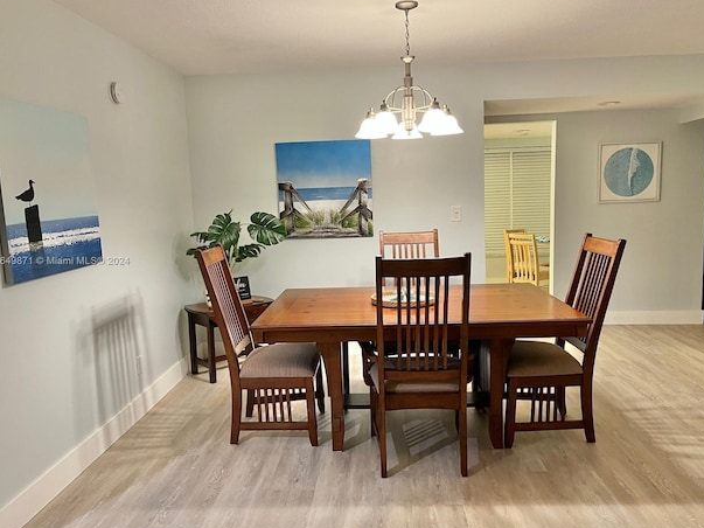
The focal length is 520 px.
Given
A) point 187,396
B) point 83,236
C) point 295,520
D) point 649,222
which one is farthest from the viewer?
point 649,222

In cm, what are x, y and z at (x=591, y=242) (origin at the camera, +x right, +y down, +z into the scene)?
(129, -12, 283)

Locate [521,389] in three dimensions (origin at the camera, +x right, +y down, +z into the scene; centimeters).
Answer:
(87, 64, 270)

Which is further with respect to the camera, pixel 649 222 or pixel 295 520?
pixel 649 222

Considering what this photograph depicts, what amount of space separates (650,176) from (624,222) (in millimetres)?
458

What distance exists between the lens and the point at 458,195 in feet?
13.4

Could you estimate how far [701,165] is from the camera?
4685 millimetres

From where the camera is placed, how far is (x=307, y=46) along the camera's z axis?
3303 mm

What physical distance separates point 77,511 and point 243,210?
8.07 feet

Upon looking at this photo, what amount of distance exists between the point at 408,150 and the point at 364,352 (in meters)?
1.97

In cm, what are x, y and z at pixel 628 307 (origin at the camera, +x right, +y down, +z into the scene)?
(259, 41, 490)

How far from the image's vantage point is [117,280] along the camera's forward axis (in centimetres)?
297

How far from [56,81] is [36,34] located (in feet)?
0.69

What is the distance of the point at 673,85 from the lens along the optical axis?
3820mm

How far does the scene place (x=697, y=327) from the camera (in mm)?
4723

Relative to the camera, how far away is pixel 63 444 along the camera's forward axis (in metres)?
2.41

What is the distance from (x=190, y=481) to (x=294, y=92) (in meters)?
2.83

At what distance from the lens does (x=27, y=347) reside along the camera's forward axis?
2.19 m

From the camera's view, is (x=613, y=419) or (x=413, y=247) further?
(x=413, y=247)

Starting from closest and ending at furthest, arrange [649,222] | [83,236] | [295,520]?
[295,520] < [83,236] < [649,222]

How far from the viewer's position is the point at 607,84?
386cm

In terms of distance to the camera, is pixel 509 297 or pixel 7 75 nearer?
pixel 7 75

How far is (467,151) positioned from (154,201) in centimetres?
230
